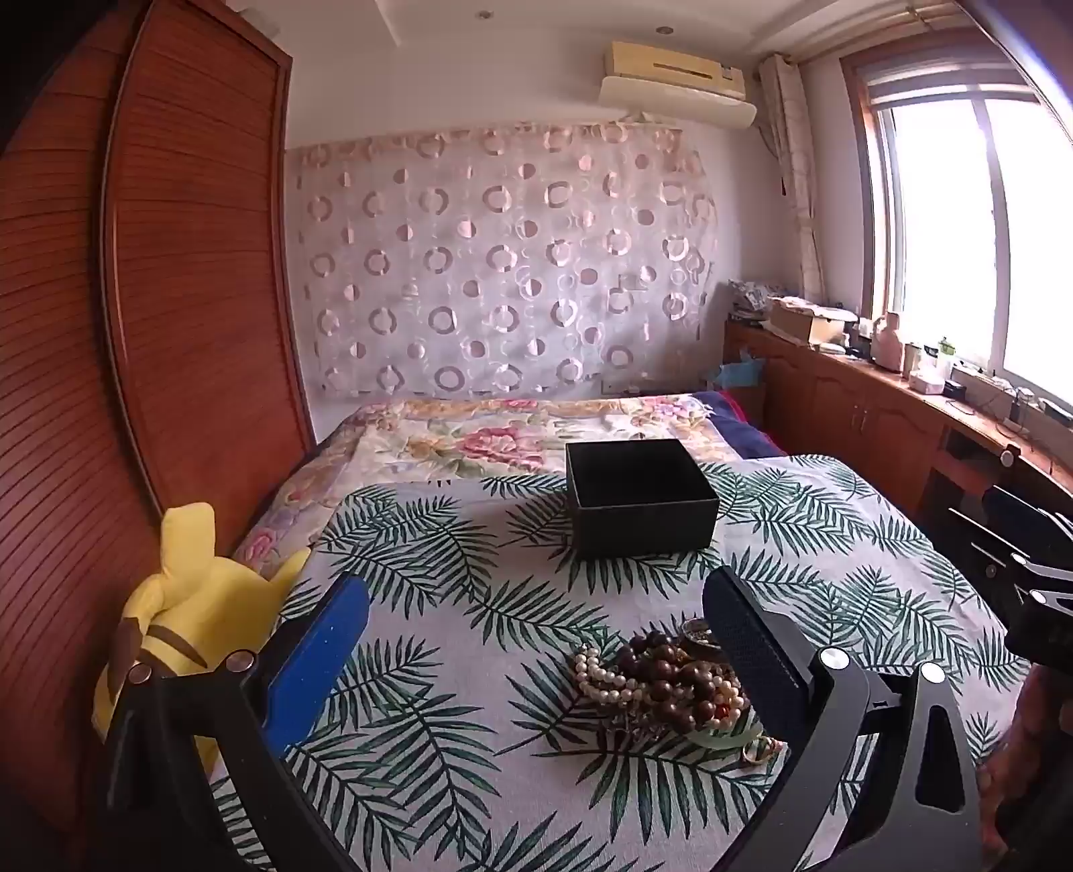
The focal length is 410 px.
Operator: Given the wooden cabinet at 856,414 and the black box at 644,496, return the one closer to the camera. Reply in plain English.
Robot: Of the wooden cabinet at 856,414 and the black box at 644,496, the shallower in depth is the black box.
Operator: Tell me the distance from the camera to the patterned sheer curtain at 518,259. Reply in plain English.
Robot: From where the picture was taken, the patterned sheer curtain at 518,259 is about 195.1 cm away.
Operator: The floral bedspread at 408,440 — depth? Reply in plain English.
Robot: The floral bedspread at 408,440 is at a depth of 127.1 cm.
